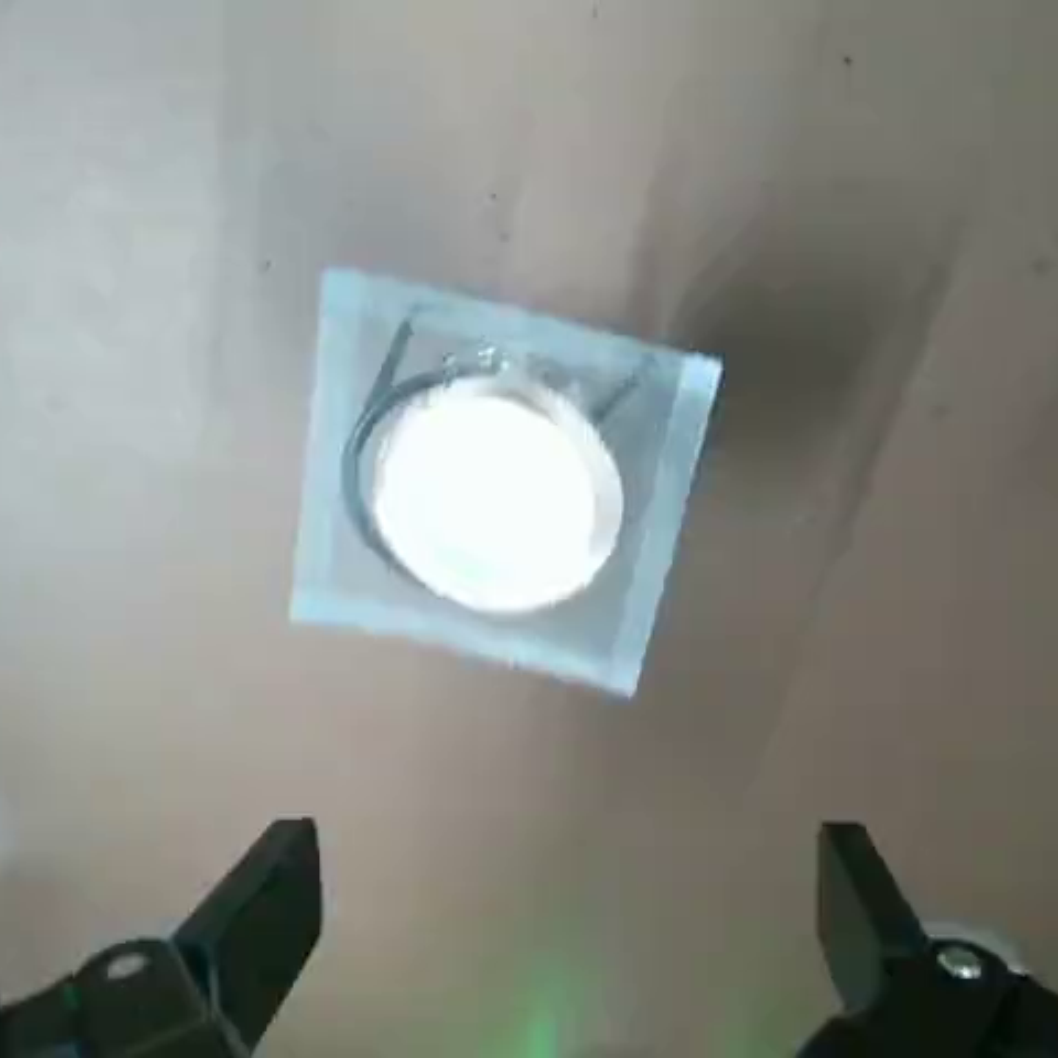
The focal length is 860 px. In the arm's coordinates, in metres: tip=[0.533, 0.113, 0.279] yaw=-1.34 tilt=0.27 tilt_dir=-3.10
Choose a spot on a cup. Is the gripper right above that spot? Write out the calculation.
Cup: at (490, 490)
Going straight down, the gripper lands at: (619, 534)
Offset right in the picture ≈ -0.044 m
Offset up in the picture ≈ 0.014 m
Picture right, in the arm's axes = (cos(yaw), sin(yaw)) = (cos(-1.34), sin(-1.34)) = (0.229, -0.973)
Picture up, in the arm's axes = (-sin(yaw), cos(yaw)) = (0.973, 0.229)
Move = offset right * picture right + offset up * picture up = -0.044 * (0.229, -0.973) + 0.014 * (0.973, 0.229) = (0.004, 0.046) m
Goal = tip + move = (0.533, 0.113) + (0.004, 0.046) = (0.537, 0.159) m
Distance to move = sqrt(0.004^2 + 0.046^2) = 0.046 m
Lined up (within 0.02 m)? 0.046 >= 0.02, so no
